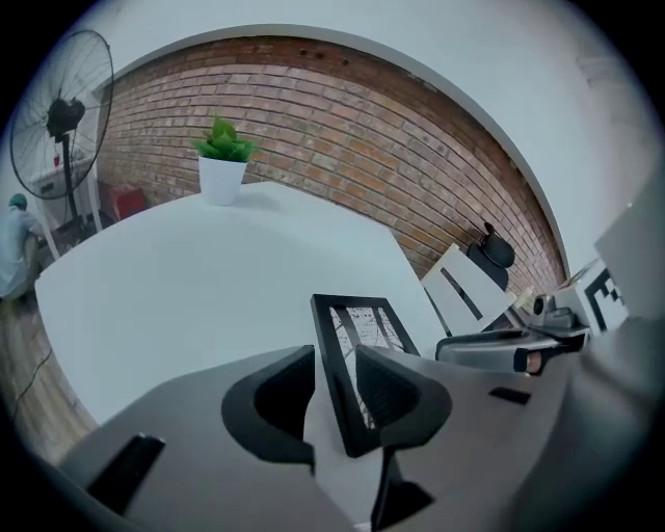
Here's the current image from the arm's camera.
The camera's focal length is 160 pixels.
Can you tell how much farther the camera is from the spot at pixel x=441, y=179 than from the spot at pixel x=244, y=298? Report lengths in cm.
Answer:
44.4 cm
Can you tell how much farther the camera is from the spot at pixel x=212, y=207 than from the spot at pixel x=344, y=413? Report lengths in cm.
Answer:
16.2 cm
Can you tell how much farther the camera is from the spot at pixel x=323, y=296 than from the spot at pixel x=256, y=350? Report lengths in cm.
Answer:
6.4 cm
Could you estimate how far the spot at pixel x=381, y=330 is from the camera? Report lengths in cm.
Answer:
16.9 cm
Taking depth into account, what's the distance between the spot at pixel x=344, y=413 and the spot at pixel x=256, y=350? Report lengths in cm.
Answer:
9.5 cm
